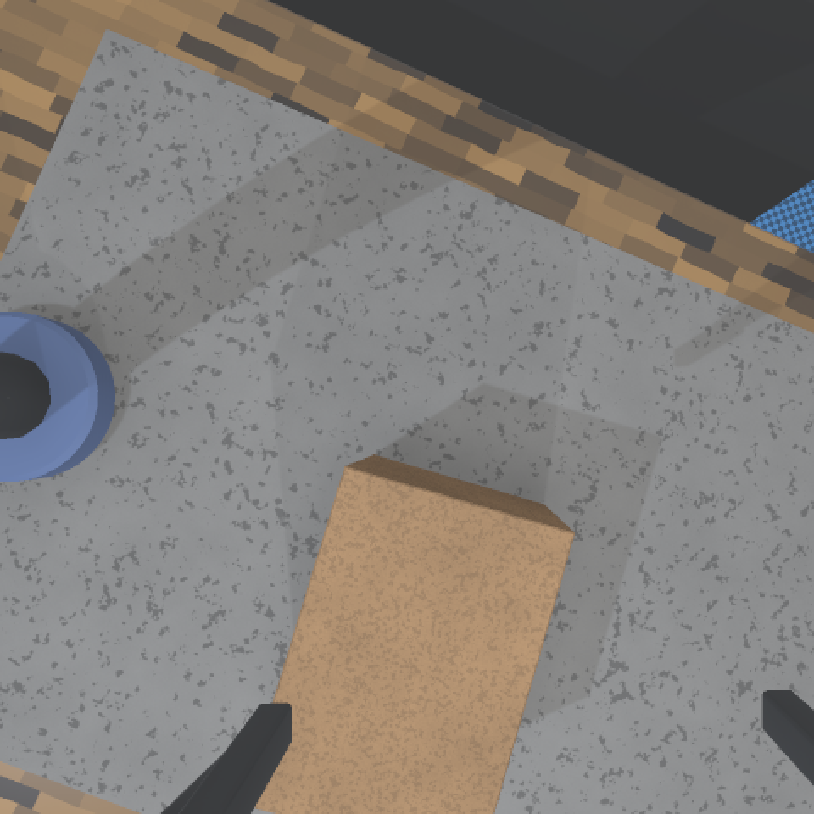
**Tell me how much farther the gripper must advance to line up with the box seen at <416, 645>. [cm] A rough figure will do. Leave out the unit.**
13

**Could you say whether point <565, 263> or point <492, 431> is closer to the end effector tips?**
point <492, 431>

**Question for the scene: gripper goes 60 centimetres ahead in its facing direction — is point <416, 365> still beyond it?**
No

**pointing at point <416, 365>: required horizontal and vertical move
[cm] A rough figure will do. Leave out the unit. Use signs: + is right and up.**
(-5, +9)

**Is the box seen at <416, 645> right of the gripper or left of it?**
left

